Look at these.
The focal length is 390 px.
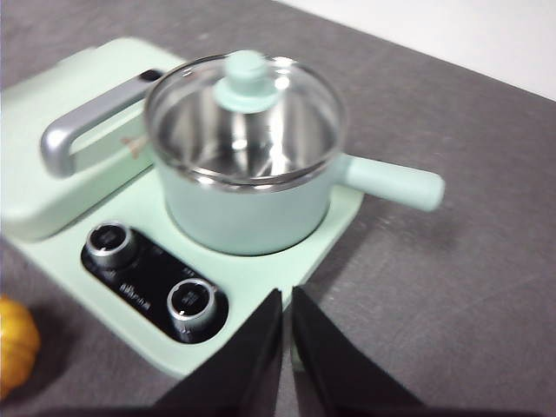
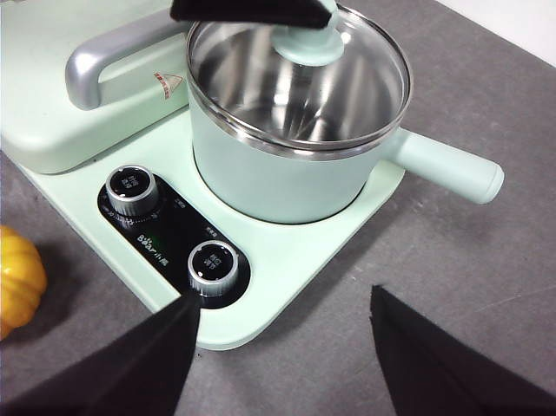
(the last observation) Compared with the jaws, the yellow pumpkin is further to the left in the image.
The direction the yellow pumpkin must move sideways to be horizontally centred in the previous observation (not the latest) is right.
